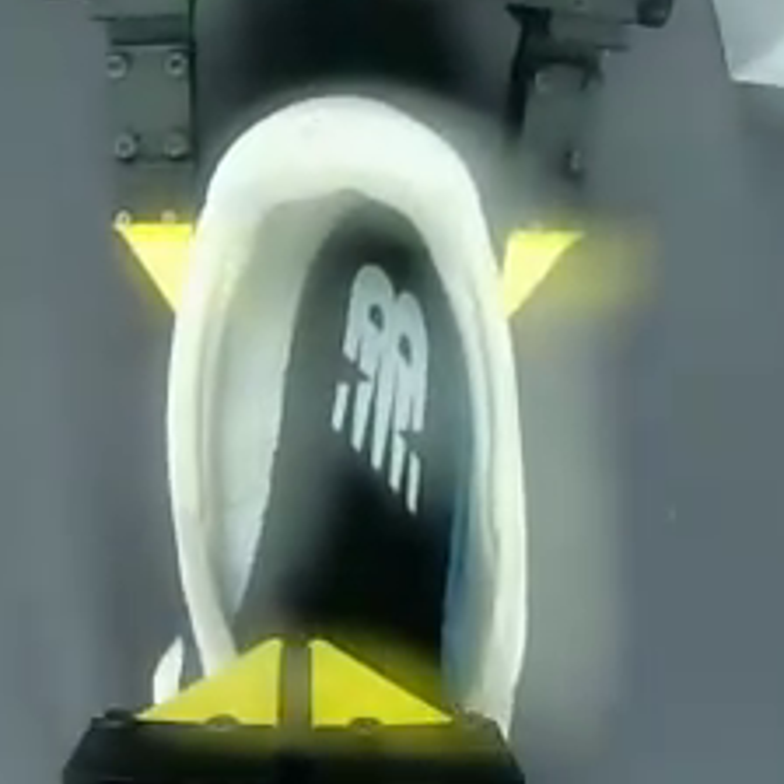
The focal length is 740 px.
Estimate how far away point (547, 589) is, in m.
0.234
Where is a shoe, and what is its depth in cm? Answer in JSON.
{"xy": [341, 383], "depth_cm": 19.6}
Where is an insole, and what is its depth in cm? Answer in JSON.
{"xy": [372, 446], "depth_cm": 19.4}
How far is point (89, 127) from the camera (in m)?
0.233
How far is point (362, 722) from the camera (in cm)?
8.7
